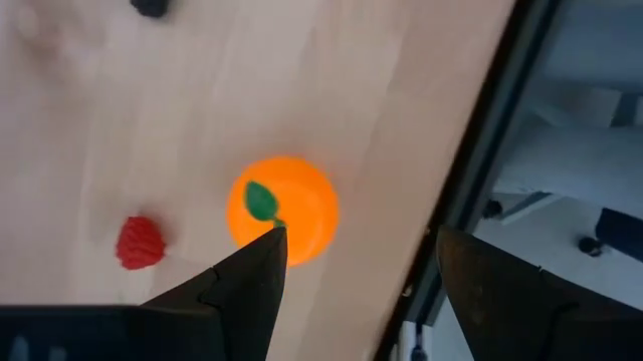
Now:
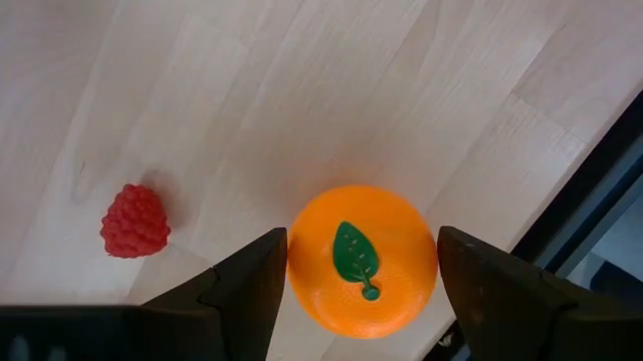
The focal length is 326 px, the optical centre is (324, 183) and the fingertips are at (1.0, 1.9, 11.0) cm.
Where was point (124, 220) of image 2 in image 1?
[130, 242]
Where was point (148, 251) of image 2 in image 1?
[151, 261]
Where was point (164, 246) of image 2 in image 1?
[162, 256]
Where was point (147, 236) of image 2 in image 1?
[148, 250]
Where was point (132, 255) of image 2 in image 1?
[141, 266]
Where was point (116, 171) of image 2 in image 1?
[118, 211]
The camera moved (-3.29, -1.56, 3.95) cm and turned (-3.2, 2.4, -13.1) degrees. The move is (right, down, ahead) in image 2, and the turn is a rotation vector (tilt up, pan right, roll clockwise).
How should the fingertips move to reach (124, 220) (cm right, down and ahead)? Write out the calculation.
In image 1: (130, 242)
Lens distortion: small
Without the rotation = (130, 242) rotated by (3.2, -2.4, 13.1) degrees = (106, 177)
Disparity in y = 177 - 220 = -43 px
Pixels from centre = 177 - 183 = -6 px
Depth = (focal length * move down - pixels from centre * move ahead) / disparity = (326 * (-1.56) - (-6) * 3.95) / (-43) = (-508.56 - (-23.7)) / (-43) = -484.86 / (-43) = 11.3 cm
Right of the camera = (x - centre x) * depth / focal length = (124 - 324) * 11.3 / 326 = -6.9 cm
Down from the camera = (y - centre y) * depth / focal length = (220 - 183) * 11.3 / 326 = 1.3 cm
From the fingertips = (right, down, depth) - fingertips = (-6.9, 1.3, 11.3) - (1.0, 1.9, 11.0) = (-7.9, -0.6, 0.3) cm
Would closing now pinch that exact spot? no
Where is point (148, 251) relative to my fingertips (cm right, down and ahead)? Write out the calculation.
In image 1: (151, 261)
Lens distortion: small
Without the rotation = (151, 261) rotated by (3.2, -2.4, 13.1) degrees = (123, 201)
Disparity in y = 201 - 251 = -50 px
Pixels from centre = 201 - 183 = 18 px
Depth = (focal length * move down - pixels from centre * move ahead) / disparity = (326 * (-1.56) - 18 * 3.95) / (-50) = (-508.56 - 71.1) / (-50) = -579.66 / (-50) = 11.6 cm
Right of the camera = (x - centre x) * depth / focal length = (148 - 324) * 11.6 / 326 = -6.3 cm
Down from the camera = (y - centre y) * depth / focal length = (251 - 183) * 11.6 / 326 = 2.4 cm
From the fingertips = (right, down, depth) - fingertips = (-6.3, 2.4, 11.6) - (1.0, 1.9, 11.0) = (-7.3, 0.5, 0.6) cm
Would closing now pinch that exact spot? no
